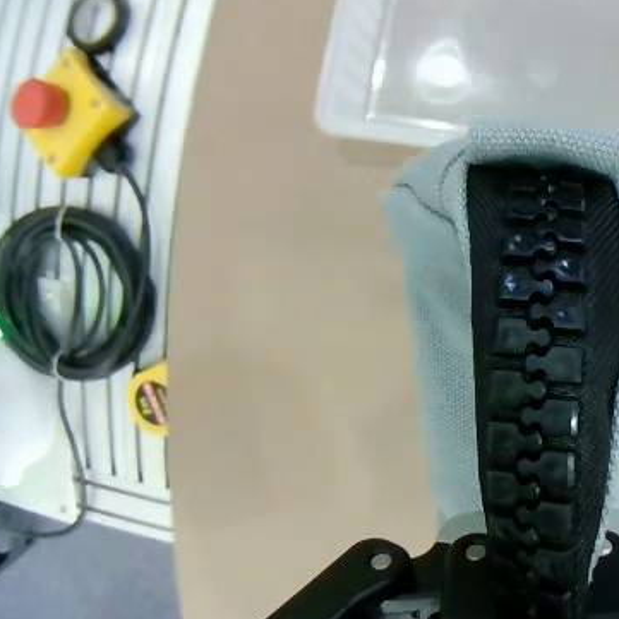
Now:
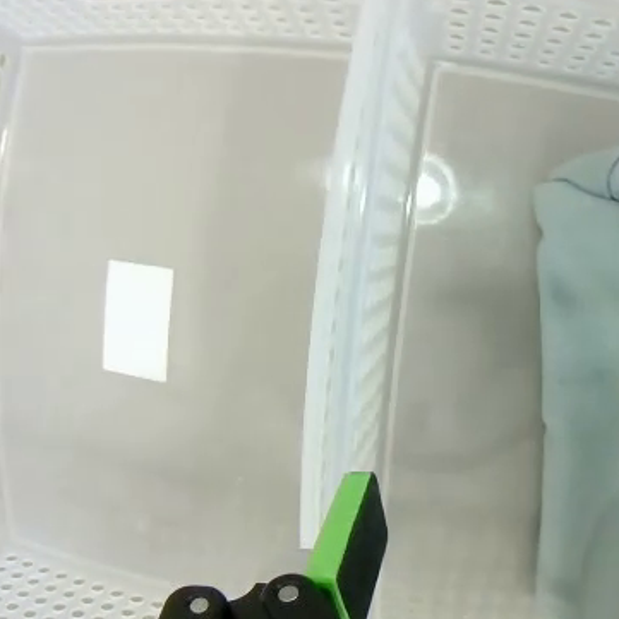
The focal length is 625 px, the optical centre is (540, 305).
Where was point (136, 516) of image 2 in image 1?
[545, 75]
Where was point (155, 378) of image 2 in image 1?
out of view
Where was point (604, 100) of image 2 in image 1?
out of view
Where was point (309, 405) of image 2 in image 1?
out of view
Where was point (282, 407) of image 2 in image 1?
out of view
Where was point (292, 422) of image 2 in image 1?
out of view
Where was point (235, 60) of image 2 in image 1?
out of view
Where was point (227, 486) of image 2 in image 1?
out of view
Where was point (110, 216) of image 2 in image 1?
out of view
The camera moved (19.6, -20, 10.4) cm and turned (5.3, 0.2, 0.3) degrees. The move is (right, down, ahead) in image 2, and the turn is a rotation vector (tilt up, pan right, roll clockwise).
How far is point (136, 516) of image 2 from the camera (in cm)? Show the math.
In image 1: (545, 75)
Lens distortion: too large to triangulate
Depth ≈ 24.4 cm
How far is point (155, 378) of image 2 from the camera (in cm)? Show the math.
In image 1: out of view, so can't triangulate
Depth ≈ 24.0 cm
